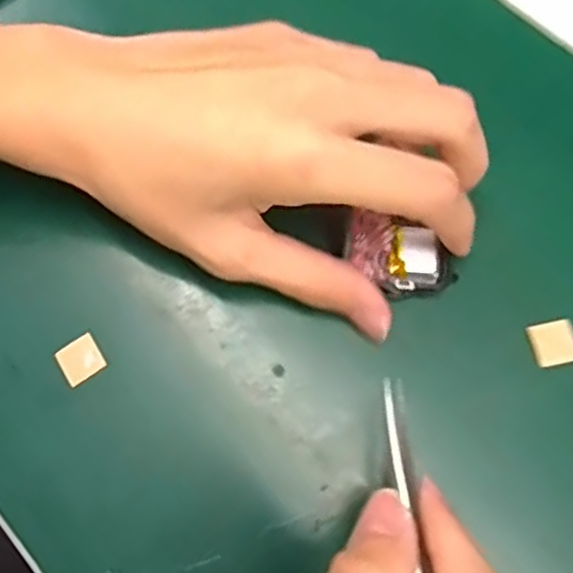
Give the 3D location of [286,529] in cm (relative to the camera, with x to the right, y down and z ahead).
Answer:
(-0.1, 8.4, 25.8)

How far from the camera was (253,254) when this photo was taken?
248mm

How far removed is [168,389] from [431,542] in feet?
0.35

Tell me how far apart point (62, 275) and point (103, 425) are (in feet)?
0.20

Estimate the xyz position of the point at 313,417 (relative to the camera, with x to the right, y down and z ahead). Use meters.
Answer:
(0.009, 0.047, 0.267)

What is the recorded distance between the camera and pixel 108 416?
0.876ft

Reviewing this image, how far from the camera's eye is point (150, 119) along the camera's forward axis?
0.23 meters

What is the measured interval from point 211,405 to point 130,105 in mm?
115

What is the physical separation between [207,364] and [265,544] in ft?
0.21

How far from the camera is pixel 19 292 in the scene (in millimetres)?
278

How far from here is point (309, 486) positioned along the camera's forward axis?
26.2 cm

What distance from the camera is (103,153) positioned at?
0.24 meters

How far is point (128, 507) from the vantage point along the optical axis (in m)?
0.26

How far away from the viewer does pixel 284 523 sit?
259 millimetres

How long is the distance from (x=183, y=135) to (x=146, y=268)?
66 millimetres

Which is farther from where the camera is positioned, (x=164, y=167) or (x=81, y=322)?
(x=81, y=322)

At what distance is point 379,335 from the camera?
266mm

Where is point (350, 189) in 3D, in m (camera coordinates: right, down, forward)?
(0.020, -0.031, 0.225)

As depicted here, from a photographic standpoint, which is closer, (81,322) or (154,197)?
(154,197)

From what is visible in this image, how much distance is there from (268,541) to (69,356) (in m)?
0.10
